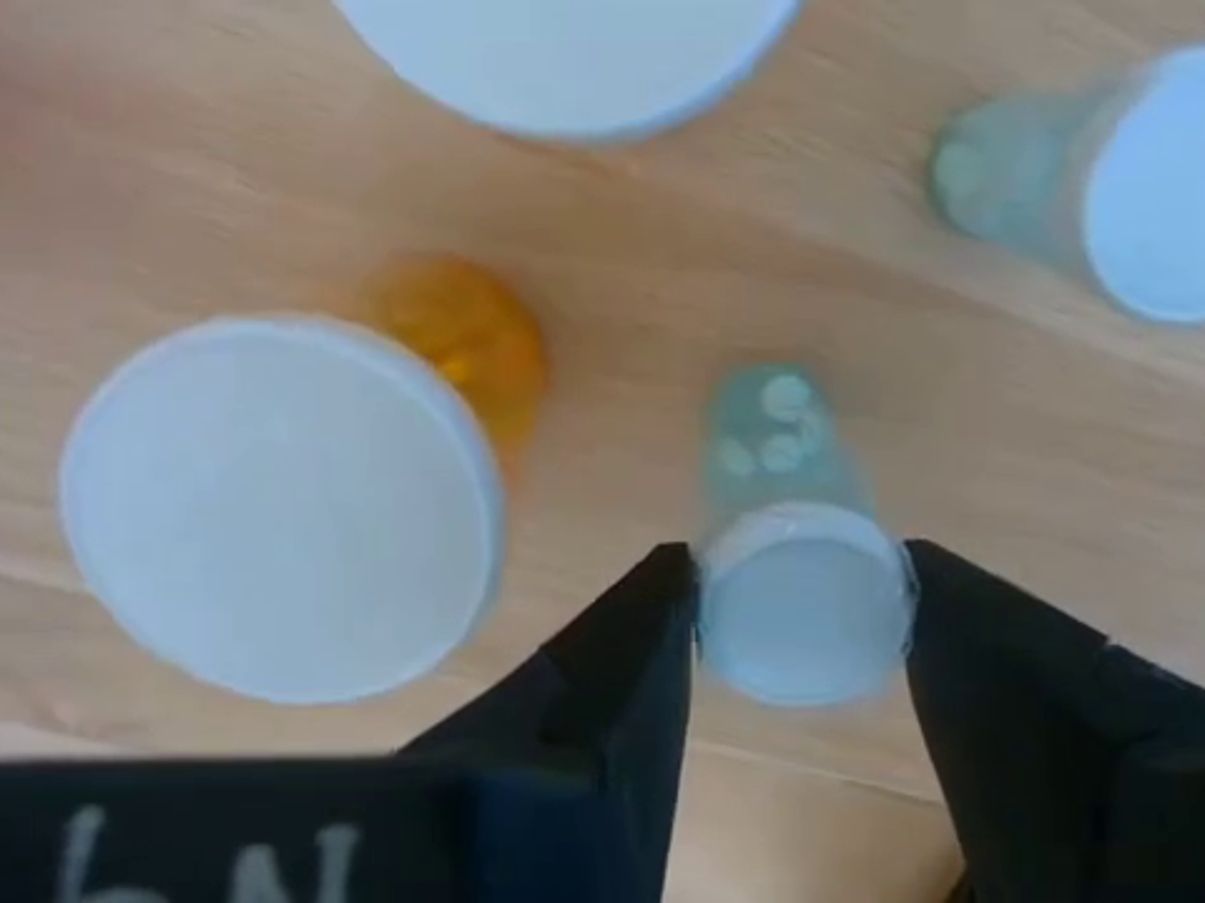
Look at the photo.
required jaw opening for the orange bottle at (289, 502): 43mm
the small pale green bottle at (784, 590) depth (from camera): 97mm
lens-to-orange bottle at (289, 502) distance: 84mm
